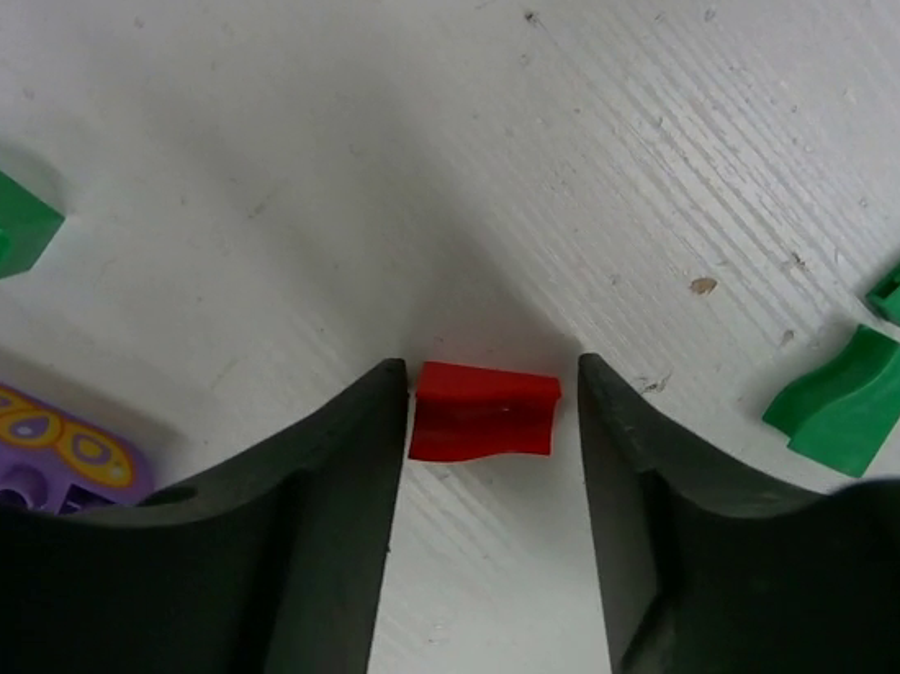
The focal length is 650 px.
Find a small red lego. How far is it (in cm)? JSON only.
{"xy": [483, 411], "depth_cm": 14.6}
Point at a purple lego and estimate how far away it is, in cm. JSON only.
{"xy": [53, 453], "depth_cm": 13.9}
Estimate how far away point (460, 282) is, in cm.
14.7
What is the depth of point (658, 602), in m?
0.068
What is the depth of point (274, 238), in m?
0.144
